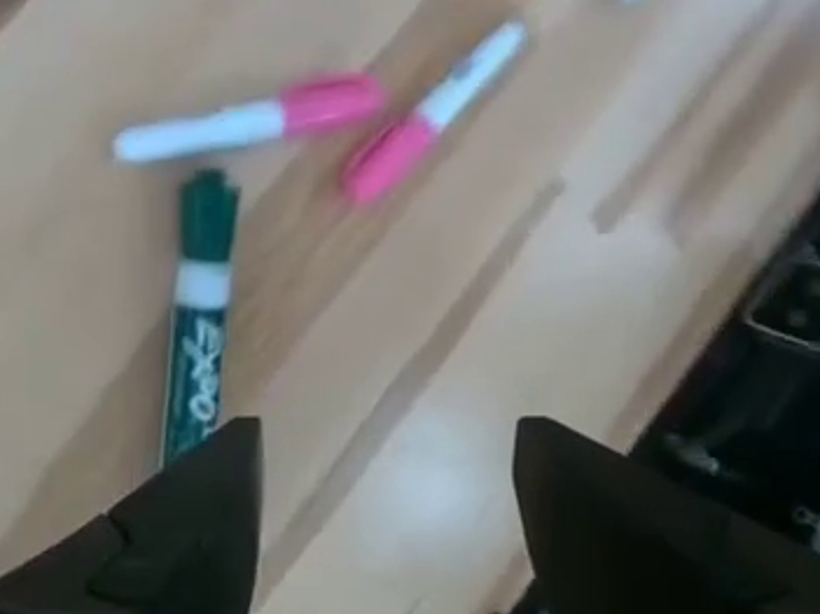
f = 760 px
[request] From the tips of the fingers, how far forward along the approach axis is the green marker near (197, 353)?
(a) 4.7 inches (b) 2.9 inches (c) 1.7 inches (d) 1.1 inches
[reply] a
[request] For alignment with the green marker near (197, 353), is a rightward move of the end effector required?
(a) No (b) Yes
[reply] a
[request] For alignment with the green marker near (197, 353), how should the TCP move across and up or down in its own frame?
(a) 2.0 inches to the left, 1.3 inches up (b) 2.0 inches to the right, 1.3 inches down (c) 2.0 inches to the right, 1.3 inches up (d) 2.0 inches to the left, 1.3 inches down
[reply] d
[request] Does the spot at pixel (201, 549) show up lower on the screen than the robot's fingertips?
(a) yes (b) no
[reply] a
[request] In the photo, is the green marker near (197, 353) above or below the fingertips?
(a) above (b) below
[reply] a
